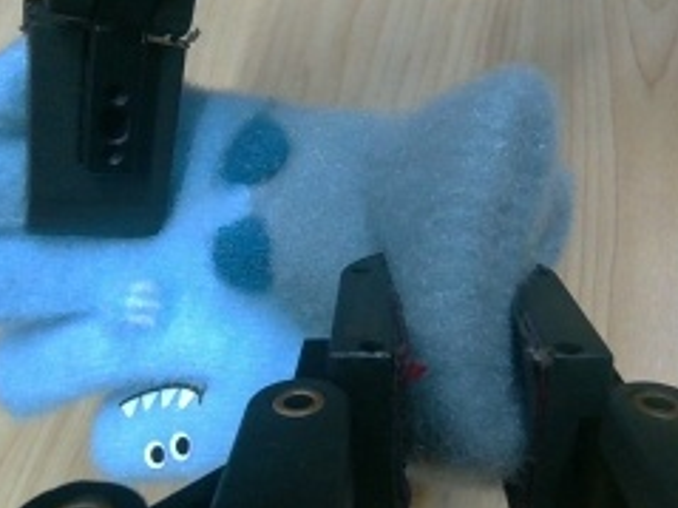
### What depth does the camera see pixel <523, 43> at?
0.22 metres

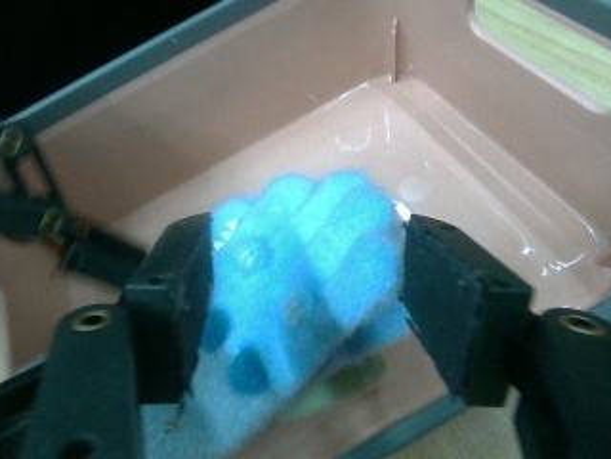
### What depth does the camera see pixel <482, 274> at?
0.08 metres

